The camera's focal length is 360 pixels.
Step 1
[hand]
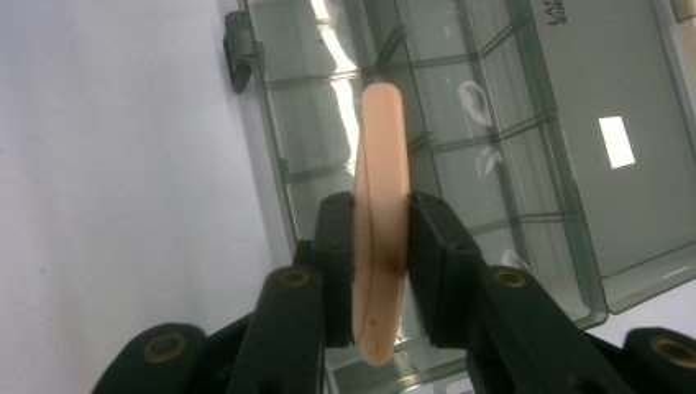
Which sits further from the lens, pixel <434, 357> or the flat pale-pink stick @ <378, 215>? pixel <434, 357>
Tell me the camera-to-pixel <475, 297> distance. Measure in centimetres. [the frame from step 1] ~6.9 centimeters
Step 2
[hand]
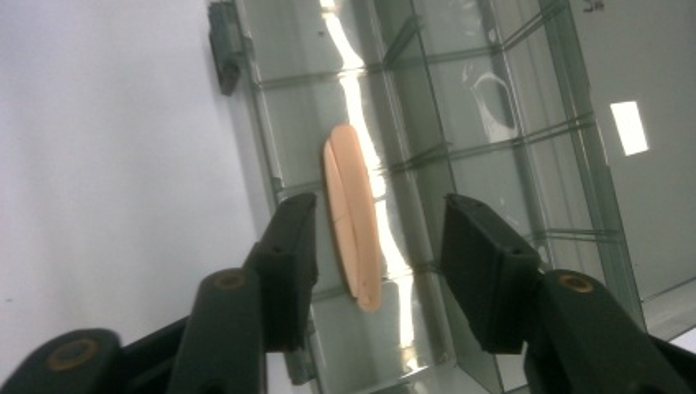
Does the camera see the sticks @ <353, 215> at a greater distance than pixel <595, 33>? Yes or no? no
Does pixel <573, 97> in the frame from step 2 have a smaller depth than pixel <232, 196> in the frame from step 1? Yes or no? yes
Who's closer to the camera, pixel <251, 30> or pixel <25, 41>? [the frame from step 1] pixel <251, 30>
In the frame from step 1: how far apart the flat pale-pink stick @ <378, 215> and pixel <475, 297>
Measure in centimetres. ~2.8 centimeters
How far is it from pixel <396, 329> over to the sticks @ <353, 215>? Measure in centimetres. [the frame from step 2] ~5.7 centimeters
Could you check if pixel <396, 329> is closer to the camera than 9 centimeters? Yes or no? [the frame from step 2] no
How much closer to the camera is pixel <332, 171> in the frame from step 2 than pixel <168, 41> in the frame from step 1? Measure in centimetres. 2.3 centimeters
